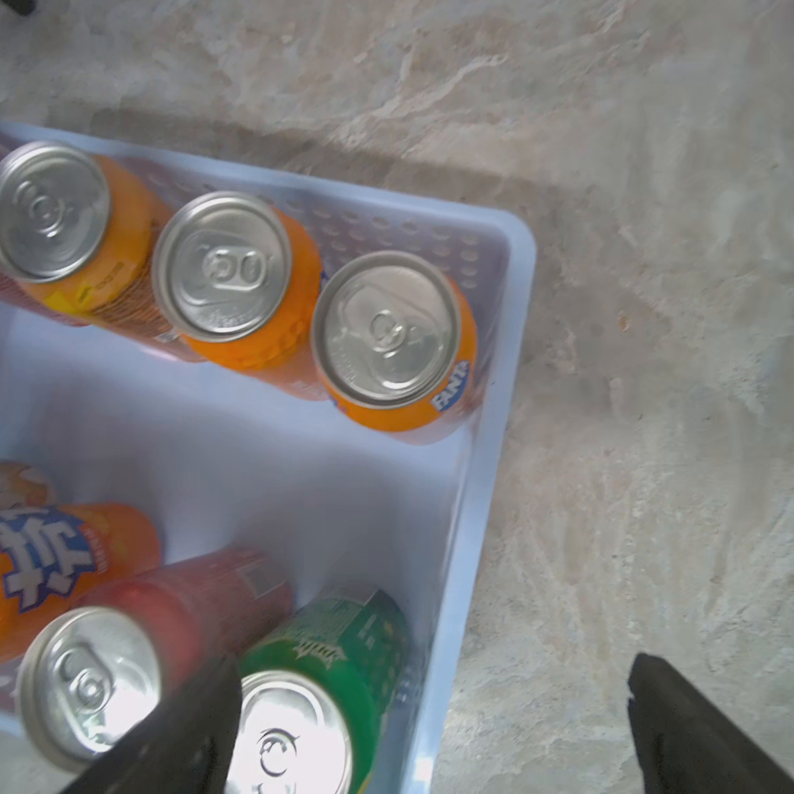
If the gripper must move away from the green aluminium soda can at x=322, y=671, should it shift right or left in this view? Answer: right
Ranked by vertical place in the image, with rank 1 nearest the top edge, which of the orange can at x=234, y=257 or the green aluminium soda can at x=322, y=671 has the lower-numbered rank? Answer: the orange can
